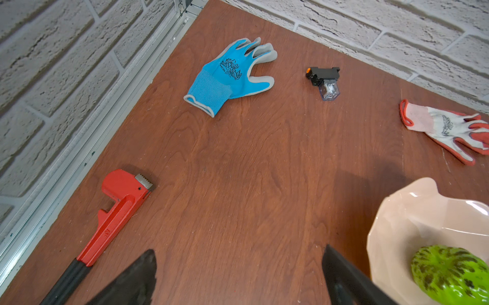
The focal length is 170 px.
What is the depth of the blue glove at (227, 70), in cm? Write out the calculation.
Physical span ≈ 9.1 cm
Edges: (219, 54), (240, 96)
Span in the image = √((240 − 219)² + (96 − 54)²) = 47 px
Depth = focal length × physical span ÷ span in the image = 170 × 9.1 ÷ 47 = 32.9 cm
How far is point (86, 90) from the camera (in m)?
0.297
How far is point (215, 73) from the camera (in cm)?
33.1
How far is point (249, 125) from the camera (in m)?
0.324
